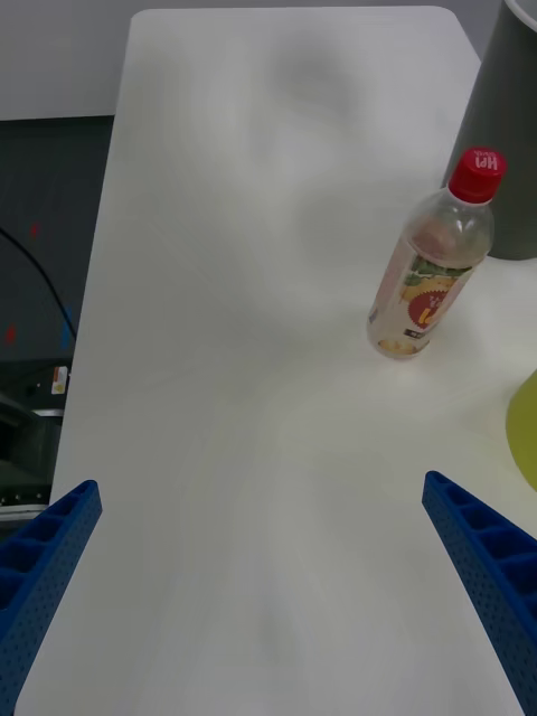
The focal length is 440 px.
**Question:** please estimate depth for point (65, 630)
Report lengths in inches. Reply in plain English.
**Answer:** It's about 12.7 in away.

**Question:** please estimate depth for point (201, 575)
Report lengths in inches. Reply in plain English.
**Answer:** It's about 13.8 in away.

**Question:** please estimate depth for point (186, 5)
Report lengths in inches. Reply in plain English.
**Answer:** It's about 59.0 in away.

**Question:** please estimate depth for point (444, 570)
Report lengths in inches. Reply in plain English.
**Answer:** It's about 14.2 in away.

